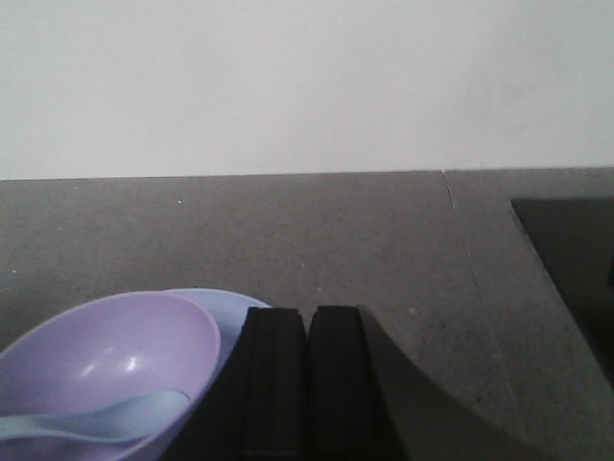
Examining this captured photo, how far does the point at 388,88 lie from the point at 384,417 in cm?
55.4

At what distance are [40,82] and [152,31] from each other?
0.601 feet

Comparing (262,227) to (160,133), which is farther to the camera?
(160,133)

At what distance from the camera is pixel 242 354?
0.092m

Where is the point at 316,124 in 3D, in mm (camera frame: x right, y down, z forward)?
(10, -117, 624)

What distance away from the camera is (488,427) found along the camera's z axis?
0.231 feet

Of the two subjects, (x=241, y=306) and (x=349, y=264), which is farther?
(x=349, y=264)

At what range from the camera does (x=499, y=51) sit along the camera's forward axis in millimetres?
553

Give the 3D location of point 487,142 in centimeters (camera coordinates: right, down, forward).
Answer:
(22.5, -9.0, 60.3)

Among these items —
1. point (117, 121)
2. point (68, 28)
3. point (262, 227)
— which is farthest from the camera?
point (117, 121)

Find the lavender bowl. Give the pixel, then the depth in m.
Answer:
[106, 356], 0.319 m

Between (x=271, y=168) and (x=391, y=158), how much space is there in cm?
16.4

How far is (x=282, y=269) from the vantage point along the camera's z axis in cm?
44.5

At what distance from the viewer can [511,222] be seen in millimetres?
487

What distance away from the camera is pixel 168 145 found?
26.35 inches

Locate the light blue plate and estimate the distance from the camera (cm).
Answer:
[232, 311], 35.8 cm

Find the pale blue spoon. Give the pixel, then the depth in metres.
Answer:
(97, 421), 0.277 metres

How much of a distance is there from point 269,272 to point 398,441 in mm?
381

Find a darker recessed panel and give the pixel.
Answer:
[571, 260]

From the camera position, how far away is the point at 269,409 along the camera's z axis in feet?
0.254

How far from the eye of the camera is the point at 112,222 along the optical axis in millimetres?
569
